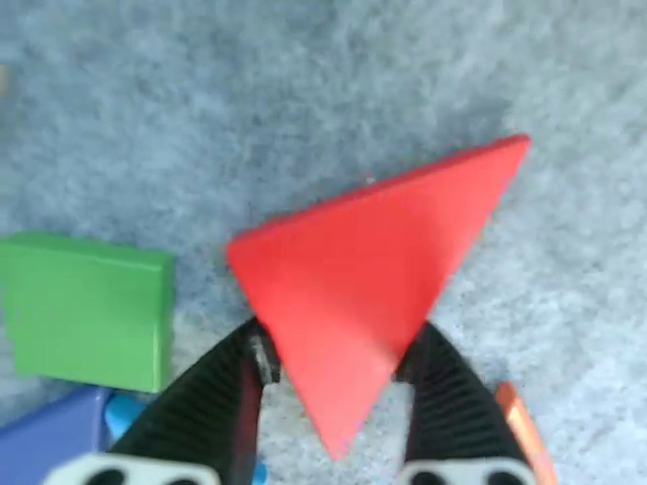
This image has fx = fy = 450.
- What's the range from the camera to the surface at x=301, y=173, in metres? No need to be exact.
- I'd estimate 0.10 m.
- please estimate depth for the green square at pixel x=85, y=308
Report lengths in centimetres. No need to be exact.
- Somewhere near 10 cm.
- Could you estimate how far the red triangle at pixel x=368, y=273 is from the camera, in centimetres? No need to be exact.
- The camera is 10 cm from the red triangle at pixel x=368, y=273.
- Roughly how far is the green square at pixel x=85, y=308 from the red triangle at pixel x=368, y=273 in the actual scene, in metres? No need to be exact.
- The distance is about 0.06 m.
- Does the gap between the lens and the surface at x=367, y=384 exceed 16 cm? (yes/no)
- No.
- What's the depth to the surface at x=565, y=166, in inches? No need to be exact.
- Roughly 4 in.
